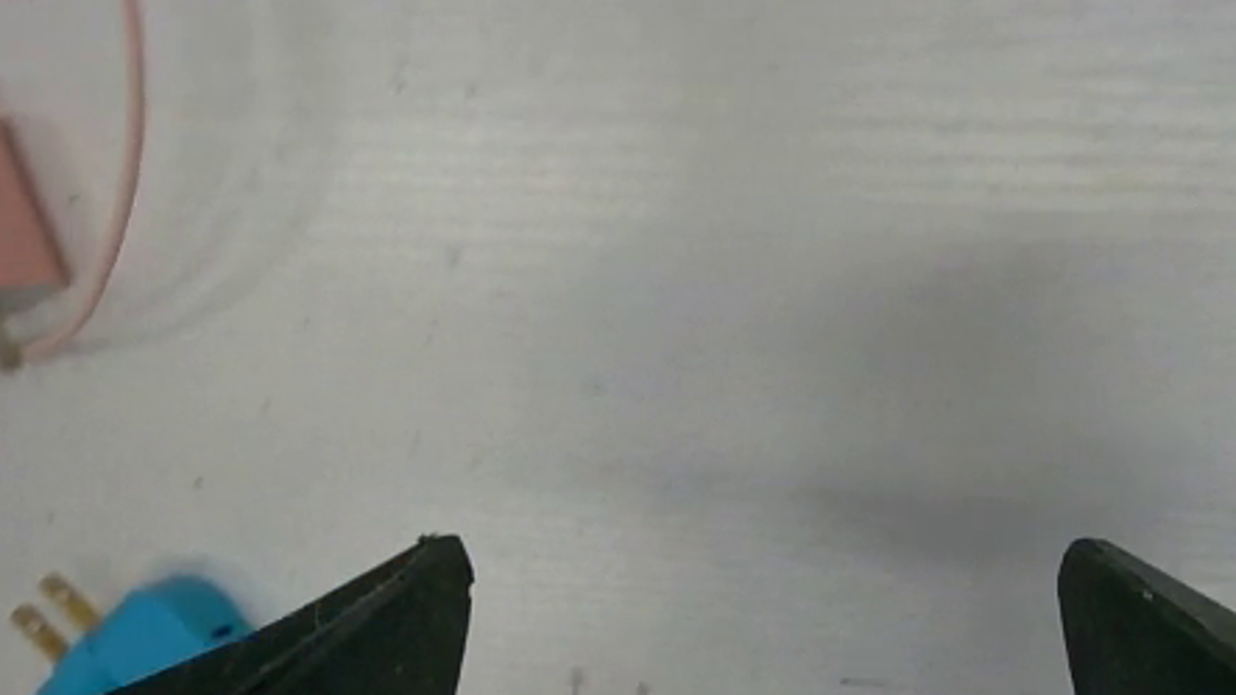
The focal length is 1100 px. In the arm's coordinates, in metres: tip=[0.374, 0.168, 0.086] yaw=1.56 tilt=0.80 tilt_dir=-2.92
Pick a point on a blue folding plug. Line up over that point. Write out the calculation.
Blue folding plug: pixel (171, 621)
Where the gripper would land: (849, 488)
Offset right in the picture ≈ -0.150 m
Offset up in the picture ≈ -0.034 m
Picture right, in the arm's axes = (cos(yaw), sin(yaw)) = (cos(1.56), sin(1.56)) = (0.011, 1.000)
Picture up, in the arm's axes = (-sin(yaw), cos(yaw)) = (-1.000, 0.011)
Move = offset right × picture right + offset up × picture up = -0.150 × (0.011, 1.000) + (-0.034) × (-1.000, 0.011) = (0.032, -0.150) m
New position = tip + move = (0.374, 0.168) + (0.032, -0.150) = (0.406, 0.018) m
Length of the move = √(0.032² + (-0.150)²) = 0.153 m
Lined up before the move (within 0.02 m)? 0.153 ≥ 0.02, so no
